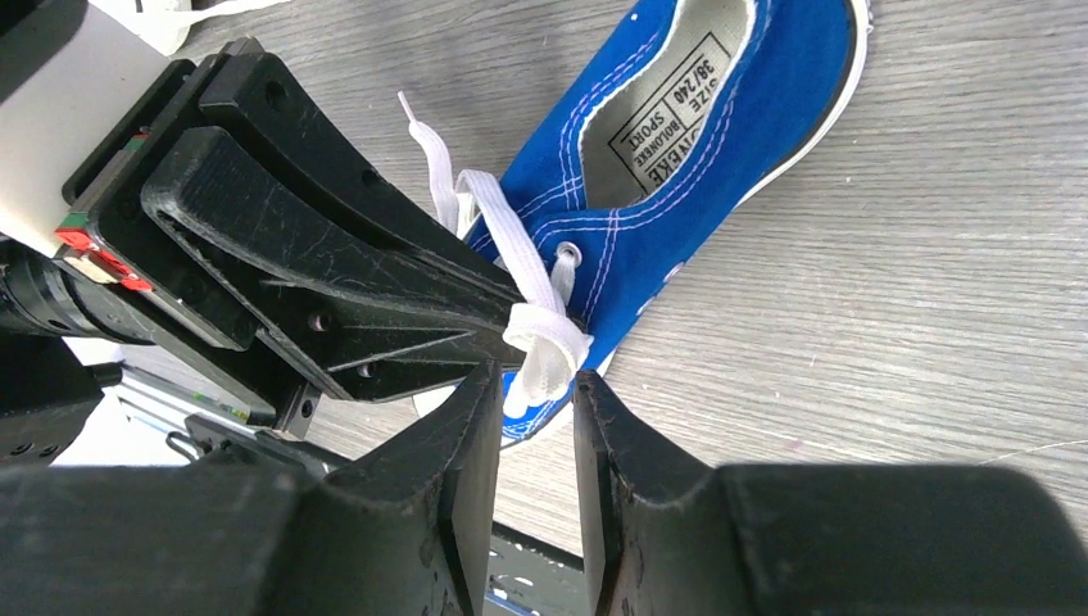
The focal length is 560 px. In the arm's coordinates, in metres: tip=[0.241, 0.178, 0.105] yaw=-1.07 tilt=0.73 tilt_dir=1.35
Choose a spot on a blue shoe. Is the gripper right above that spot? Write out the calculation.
Blue shoe: at (765, 71)
Where the gripper would land: (615, 314)
Offset right in the image ≈ 0.041 m
Offset up in the image ≈ 0.075 m
Image right, in the arm's axes = (cos(yaw), sin(yaw)) = (cos(-1.07), sin(-1.07)) = (0.480, -0.877)
Image up, in the arm's axes = (-sin(yaw), cos(yaw)) = (0.877, 0.480)
Move = offset right · image right + offset up · image up = 0.041 · (0.480, -0.877) + 0.075 · (0.877, 0.480) = (0.085, 0.000) m
Goal = tip + move = (0.241, 0.178) + (0.085, 0.000) = (0.326, 0.178) m
Distance to move = √(0.085² + 0.000²) = 0.085 m
Lined up (within 0.02 m)? 0.085 ≥ 0.02, so no
